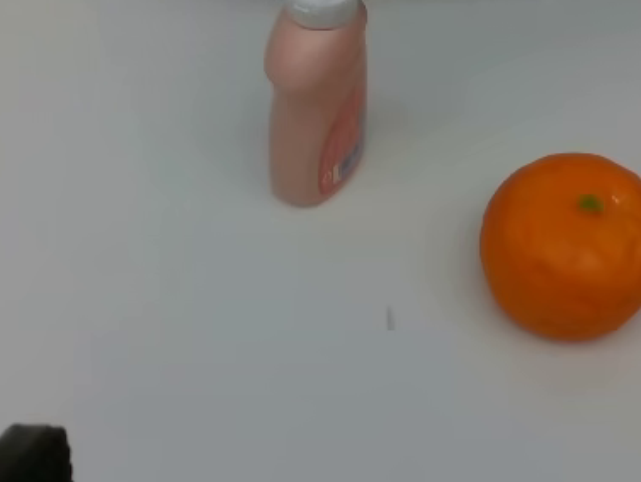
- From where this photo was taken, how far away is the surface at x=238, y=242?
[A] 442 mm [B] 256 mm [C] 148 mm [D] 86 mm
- A
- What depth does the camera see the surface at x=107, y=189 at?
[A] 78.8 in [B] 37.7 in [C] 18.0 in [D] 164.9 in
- C
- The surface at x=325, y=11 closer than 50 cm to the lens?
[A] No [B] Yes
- B
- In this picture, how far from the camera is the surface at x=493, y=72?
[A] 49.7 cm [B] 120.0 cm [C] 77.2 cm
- A
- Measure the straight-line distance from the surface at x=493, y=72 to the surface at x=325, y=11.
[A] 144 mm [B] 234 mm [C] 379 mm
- A
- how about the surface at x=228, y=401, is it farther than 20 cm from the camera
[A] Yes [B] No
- A
